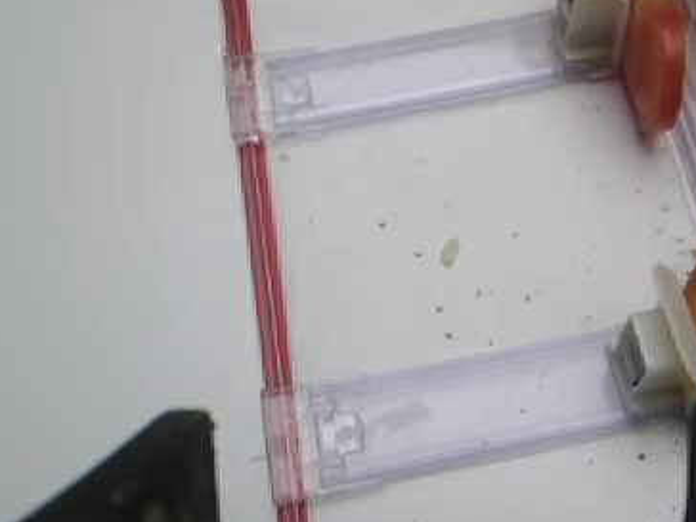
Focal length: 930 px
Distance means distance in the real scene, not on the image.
A straight line from the spot at pixel (21,58) to the spot at pixel (666,436) would be 0.358 meters long.
The range from the camera to the spot at pixel (438,106) is 0.369 meters.
The front-to-back separation from the spot at pixel (622,507) back to the spot at pixel (610,88) is 0.059 meters.
When the spot at pixel (21,58) and the spot at pixel (442,261) are compared by distance to the camera, the closer is the spot at pixel (442,261).
